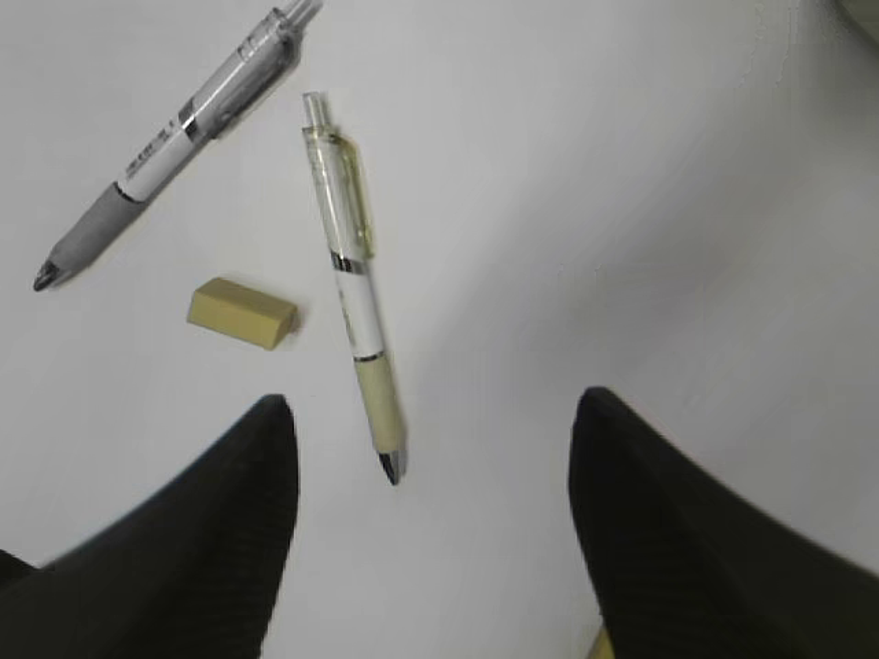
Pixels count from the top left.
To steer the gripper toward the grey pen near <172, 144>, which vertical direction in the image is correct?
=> up
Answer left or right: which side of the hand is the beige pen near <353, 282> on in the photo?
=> left
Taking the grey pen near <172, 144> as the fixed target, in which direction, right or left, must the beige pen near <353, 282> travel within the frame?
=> left
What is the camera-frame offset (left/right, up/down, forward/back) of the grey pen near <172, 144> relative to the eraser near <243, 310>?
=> left by 0.9 in / up by 2.2 in / back by 0.2 in
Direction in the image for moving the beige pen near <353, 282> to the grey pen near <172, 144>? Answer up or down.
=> up
